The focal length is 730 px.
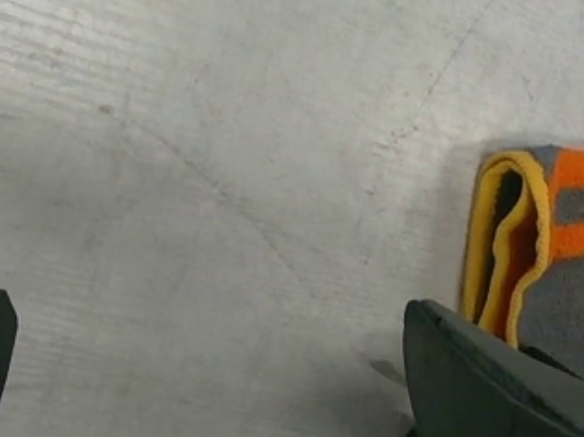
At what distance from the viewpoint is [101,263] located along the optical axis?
0.24 meters

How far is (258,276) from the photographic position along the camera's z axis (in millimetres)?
263

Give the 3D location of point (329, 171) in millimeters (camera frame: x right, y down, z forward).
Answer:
(13, -17, 268)

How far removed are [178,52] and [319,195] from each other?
7.3 cm

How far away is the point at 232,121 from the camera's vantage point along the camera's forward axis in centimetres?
24.8

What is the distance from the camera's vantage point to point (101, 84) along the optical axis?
0.23 meters

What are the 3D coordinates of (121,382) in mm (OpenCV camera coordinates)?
(-59, 57, 248)

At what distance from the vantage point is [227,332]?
26.2cm

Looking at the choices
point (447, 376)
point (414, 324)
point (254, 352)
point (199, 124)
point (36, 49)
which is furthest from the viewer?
point (254, 352)

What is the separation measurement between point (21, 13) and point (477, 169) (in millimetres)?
180

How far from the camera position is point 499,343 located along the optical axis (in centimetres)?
11.8

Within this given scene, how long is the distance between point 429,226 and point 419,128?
39 millimetres

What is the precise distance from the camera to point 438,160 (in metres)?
0.29

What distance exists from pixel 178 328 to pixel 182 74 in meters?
0.09

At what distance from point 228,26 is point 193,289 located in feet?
0.30

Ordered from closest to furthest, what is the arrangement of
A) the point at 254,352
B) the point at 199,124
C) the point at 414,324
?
1. the point at 414,324
2. the point at 199,124
3. the point at 254,352

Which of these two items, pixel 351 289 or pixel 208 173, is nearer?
pixel 208 173

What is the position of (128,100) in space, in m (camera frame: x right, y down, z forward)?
(-0.053, -0.038, 0.232)

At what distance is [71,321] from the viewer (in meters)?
0.24

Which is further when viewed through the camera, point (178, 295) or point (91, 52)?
point (178, 295)

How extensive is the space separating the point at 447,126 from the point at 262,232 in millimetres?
85

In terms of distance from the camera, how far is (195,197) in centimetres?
24.8

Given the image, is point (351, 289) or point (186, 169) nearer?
point (186, 169)
